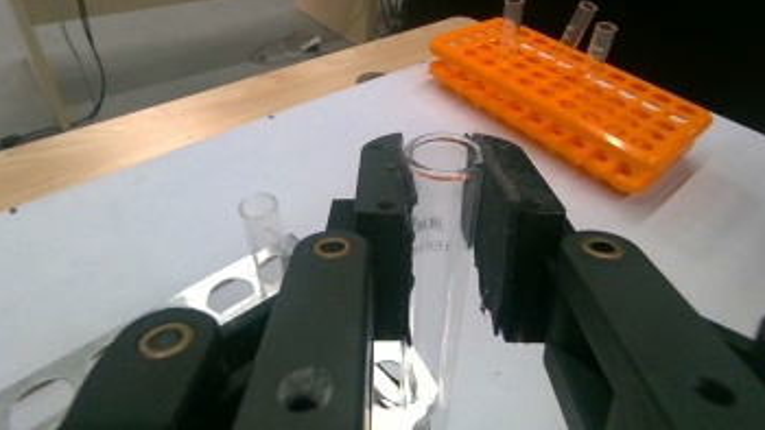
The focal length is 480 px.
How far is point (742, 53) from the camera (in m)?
0.91
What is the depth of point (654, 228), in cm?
36.5
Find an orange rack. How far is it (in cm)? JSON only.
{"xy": [593, 112], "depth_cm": 39.5}
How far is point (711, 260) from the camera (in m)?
0.34
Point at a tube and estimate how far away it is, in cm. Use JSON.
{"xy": [436, 326], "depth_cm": 9.4}
